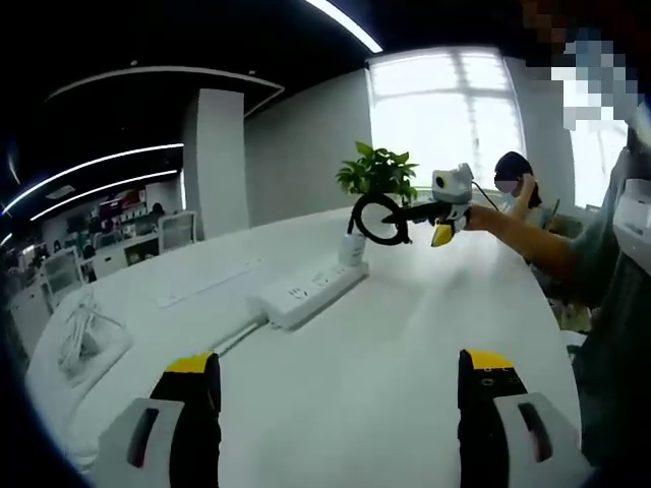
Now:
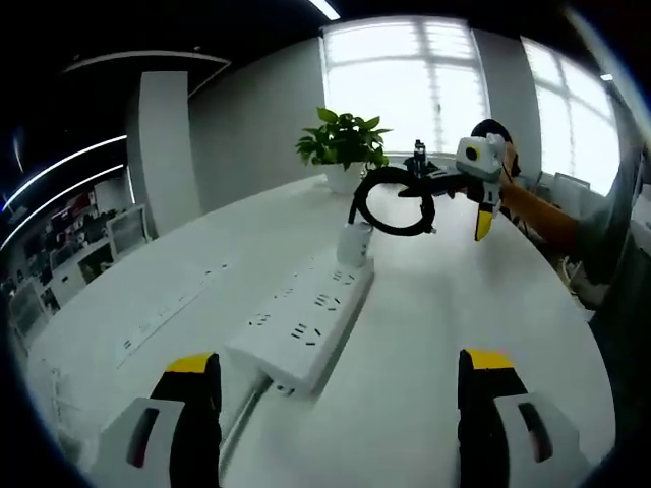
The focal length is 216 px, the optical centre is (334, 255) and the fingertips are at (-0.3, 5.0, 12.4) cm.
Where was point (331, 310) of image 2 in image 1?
[320, 285]
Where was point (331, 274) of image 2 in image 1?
[331, 267]
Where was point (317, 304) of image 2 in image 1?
[313, 281]
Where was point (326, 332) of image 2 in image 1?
[310, 295]
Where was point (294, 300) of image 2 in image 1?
[299, 276]
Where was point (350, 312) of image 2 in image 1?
[335, 292]
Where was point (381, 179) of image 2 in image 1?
[372, 198]
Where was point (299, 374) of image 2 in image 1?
[284, 309]
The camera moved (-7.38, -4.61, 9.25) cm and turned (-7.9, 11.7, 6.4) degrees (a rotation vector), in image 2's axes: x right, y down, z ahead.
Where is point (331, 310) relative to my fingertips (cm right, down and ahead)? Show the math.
Same point in image 1: (320, 285)
Lens distortion: small
Corrected for the turn = (320, 285) rotated by (7.9, -11.7, -6.4) degrees = (277, 259)
Disparity in x = 277 - 331 = -54 px
Pixels from centre = 277 - 334 = -57 px
Depth = (focal length * move right - pixels from centre * move ahead) / disparity = (216 * (-7.38) - (-57) * 9.25) / (-54) = (-1594.08 - (-527.25)) / (-54) = -1066.83 / (-54) = 19.8 cm
Right of the camera = (x - centre x) * depth / focal length = (331 - 334) * 19.8 / 216 = -0.3 cm
Down from the camera = (y - centre y) * depth / focal length = (310 - 255) * 19.8 / 216 = 5.0 cm
Offset = (right, down, depth) - fingertips = (-0.3, 5.0, 19.8) - (-0.3, 5.0, 12.4) = (0.0, 0.0, 7.4) cm
If I closed now, would that point be between the fingertips? no
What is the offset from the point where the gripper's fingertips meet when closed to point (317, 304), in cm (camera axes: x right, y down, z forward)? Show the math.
Same point in image 1: (313, 281)
Lens distortion: small
Corrected for the turn = (313, 281) rotated by (7.9, -11.7, -6.4) degrees = (269, 256)
Disparity in x = 269 - 317 = -48 px
Pixels from centre = 269 - 334 = -65 px
Depth = (focal length * move right - pixels from centre * move ahead) / disparity = (216 * (-7.38) - (-65) * 9.25) / (-48) = (-1594.08 - (-601.25)) / (-48) = -992.83 / (-48) = 20.7 cm
Right of the camera = (x - centre x) * depth / focal length = (317 - 334) * 20.7 / 216 = -1.6 cm
Down from the camera = (y - centre y) * depth / focal length = (304 - 255) * 20.7 / 216 = 4.7 cm
Offset = (right, down, depth) - fingertips = (-1.6, 4.7, 20.7) - (-0.3, 5.0, 12.4) = (-1.3, -0.3, 8.3) cm
If I closed now, would that point be between the fingertips? no
